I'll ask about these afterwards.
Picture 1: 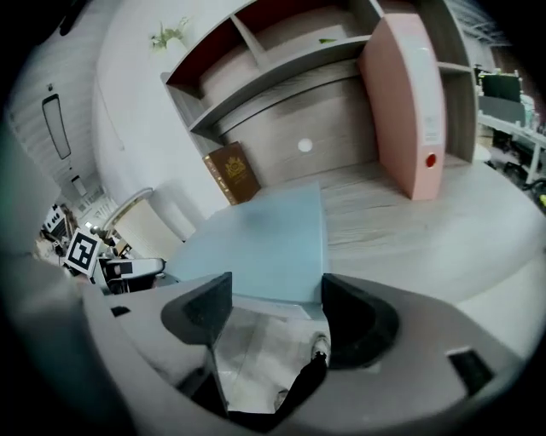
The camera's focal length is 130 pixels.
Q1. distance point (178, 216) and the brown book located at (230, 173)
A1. 999 millimetres

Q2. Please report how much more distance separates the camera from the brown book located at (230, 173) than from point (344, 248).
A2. 241 millimetres

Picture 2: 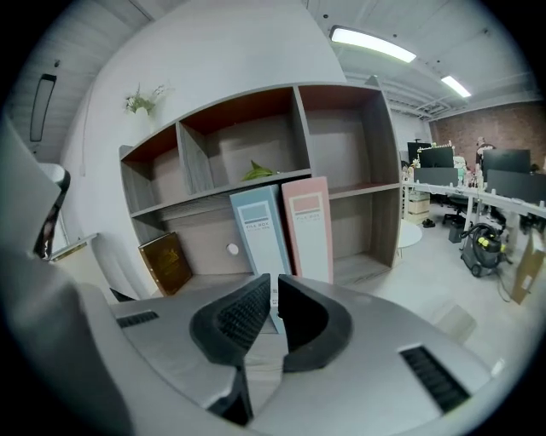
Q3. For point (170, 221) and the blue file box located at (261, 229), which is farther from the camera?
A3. Point (170, 221)

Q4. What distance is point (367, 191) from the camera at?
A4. 277 millimetres

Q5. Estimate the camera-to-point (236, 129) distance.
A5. 369 millimetres

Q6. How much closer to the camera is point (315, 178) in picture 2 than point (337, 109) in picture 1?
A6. 157 millimetres

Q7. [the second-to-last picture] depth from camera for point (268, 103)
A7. 340 millimetres

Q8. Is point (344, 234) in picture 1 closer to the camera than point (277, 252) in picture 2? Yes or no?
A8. No

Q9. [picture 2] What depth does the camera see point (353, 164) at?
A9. 384 millimetres

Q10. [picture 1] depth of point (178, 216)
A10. 1042 millimetres

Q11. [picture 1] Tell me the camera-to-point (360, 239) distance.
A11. 186 millimetres

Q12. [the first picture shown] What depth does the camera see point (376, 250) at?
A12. 158 millimetres

